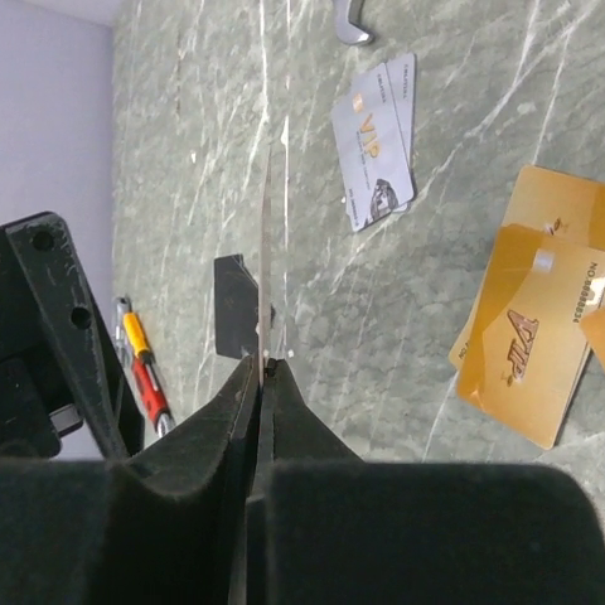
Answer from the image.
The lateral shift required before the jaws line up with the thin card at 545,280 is 115 mm right.
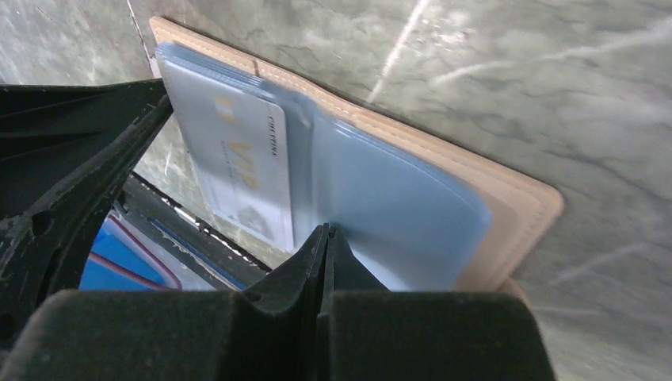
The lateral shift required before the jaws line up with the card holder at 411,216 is 29 mm right.
